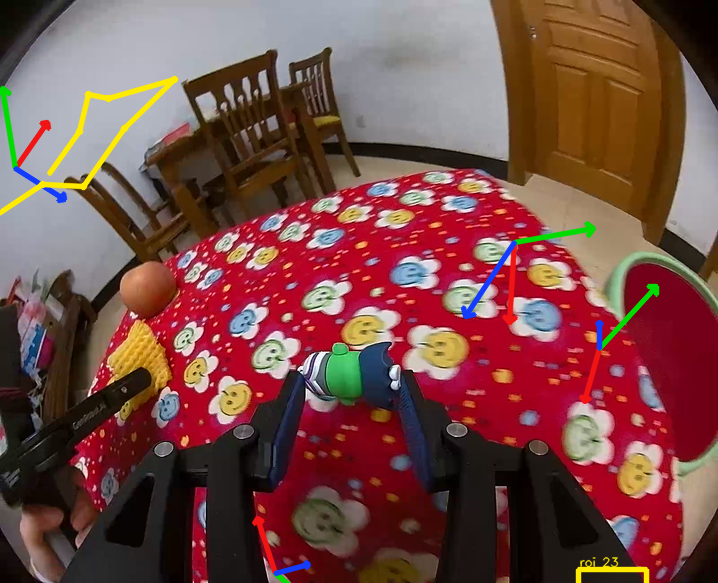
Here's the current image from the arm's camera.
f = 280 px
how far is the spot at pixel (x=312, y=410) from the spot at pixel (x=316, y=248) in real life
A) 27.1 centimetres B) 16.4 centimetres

B) 16.4 centimetres

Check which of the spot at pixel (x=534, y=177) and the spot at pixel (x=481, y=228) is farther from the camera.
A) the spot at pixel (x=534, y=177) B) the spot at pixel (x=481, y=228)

A) the spot at pixel (x=534, y=177)

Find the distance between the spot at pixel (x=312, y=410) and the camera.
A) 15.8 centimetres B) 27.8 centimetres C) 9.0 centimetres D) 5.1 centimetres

A) 15.8 centimetres

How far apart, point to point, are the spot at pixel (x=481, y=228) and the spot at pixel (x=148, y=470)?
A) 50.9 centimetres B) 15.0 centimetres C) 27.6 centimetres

C) 27.6 centimetres

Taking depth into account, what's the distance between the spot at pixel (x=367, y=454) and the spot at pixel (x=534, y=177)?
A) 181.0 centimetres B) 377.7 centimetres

A) 181.0 centimetres

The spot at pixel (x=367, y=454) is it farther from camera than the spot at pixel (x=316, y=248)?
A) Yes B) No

B) No

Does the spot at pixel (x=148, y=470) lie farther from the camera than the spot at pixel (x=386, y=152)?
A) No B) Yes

A) No

